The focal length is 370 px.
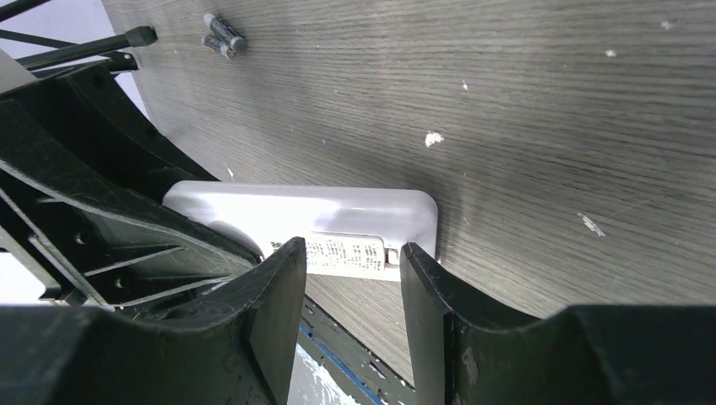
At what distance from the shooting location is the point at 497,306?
0.08 metres

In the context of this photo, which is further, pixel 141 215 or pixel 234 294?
pixel 141 215

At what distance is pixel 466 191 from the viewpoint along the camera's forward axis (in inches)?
5.81

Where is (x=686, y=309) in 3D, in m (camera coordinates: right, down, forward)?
(0.031, 0.010, 0.035)

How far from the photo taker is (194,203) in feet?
0.56

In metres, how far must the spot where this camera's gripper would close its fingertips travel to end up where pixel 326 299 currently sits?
0.19

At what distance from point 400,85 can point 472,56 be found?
3.6 centimetres

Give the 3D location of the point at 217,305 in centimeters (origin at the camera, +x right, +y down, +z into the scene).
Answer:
(-3.0, 2.1, 7.6)

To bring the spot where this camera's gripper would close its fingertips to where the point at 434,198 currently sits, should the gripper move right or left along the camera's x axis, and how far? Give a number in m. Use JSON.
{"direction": "right", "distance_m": 0.036}

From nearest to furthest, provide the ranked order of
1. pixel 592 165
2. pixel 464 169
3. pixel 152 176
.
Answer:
pixel 592 165, pixel 464 169, pixel 152 176

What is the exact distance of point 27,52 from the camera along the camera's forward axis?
0.51 meters

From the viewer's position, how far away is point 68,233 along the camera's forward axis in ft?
0.53

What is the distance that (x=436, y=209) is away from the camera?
0.518ft

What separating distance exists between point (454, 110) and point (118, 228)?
15.7cm

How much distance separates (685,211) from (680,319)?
81 millimetres

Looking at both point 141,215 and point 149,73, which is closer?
point 141,215

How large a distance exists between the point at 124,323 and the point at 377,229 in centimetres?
12.2

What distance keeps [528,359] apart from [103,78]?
213 mm

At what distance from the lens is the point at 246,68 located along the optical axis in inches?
9.91

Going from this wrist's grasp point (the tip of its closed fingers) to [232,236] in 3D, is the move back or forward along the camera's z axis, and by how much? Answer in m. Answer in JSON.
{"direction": "forward", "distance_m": 0.022}

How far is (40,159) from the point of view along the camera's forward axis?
0.468 feet

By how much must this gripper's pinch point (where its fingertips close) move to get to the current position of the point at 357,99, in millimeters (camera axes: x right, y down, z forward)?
(2, -67, 27)

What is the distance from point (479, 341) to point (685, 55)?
0.08 metres

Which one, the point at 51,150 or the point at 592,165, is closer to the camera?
the point at 592,165

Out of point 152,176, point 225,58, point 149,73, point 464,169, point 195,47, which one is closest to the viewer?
point 464,169

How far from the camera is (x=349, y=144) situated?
19.6 centimetres

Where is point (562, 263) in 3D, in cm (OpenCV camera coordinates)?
(7.1, 2.1, 12.8)
